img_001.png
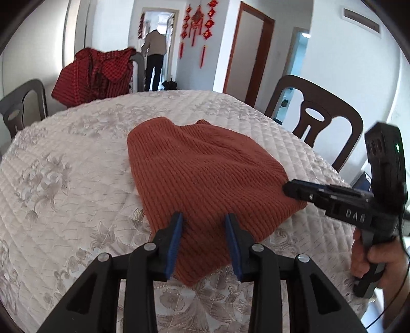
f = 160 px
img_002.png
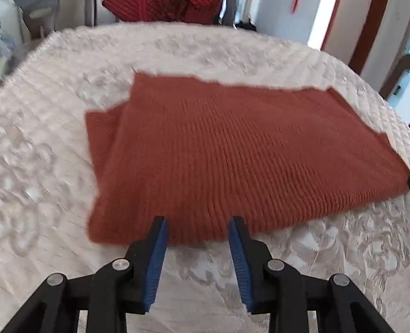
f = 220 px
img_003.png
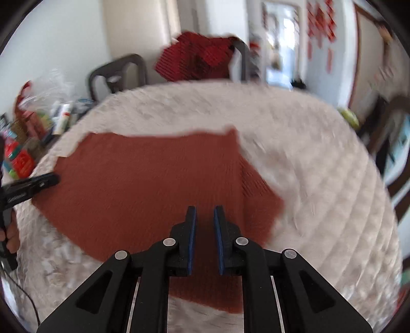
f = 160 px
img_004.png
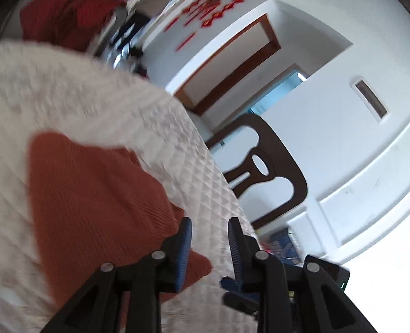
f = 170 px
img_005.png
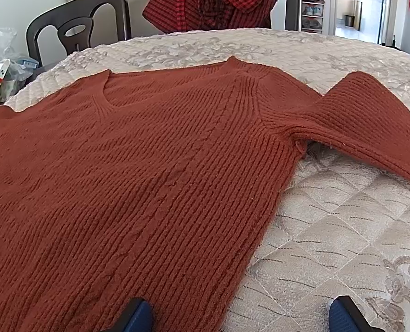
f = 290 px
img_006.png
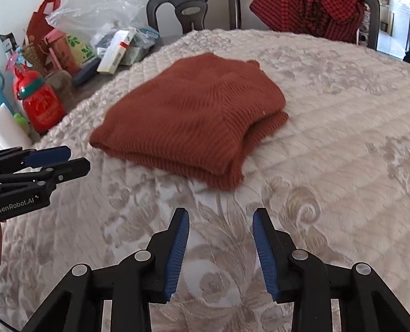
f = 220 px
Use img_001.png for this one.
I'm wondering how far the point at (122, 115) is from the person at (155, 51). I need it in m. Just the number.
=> 3.125
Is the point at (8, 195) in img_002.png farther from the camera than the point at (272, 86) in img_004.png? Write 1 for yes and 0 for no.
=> 0
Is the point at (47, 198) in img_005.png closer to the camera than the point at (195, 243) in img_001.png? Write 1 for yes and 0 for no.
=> 0
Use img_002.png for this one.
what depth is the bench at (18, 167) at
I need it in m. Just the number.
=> 0.157
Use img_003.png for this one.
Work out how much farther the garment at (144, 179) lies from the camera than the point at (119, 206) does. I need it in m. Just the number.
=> 0.023
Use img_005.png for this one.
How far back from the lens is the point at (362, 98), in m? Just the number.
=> 0.182
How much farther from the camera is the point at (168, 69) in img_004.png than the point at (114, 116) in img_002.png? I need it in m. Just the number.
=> 1.997
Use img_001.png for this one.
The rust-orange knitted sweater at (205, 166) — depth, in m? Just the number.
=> 0.156
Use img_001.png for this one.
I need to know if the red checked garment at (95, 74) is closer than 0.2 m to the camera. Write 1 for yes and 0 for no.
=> 0
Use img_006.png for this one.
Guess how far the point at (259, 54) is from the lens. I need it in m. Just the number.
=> 0.367
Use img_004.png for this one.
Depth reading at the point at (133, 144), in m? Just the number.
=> 0.288
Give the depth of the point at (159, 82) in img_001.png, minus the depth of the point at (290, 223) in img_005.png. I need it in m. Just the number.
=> 2.785
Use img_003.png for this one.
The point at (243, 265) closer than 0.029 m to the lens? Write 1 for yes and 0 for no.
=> 0
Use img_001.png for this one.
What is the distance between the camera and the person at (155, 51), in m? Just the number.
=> 2.292
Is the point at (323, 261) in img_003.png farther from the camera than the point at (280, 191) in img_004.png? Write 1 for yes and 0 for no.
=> 0
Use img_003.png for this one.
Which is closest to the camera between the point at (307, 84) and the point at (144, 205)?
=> point at (144, 205)
